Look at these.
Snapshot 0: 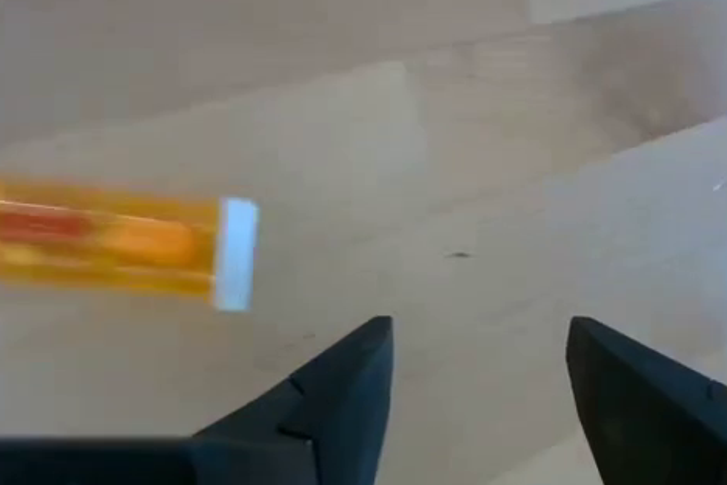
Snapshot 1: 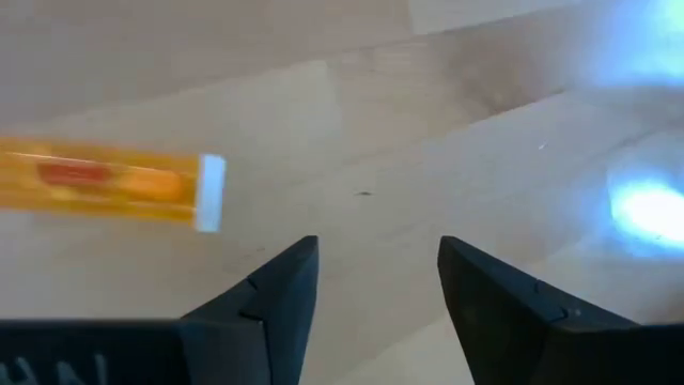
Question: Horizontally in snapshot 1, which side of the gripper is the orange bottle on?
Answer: left

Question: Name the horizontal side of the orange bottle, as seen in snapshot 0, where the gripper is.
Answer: right

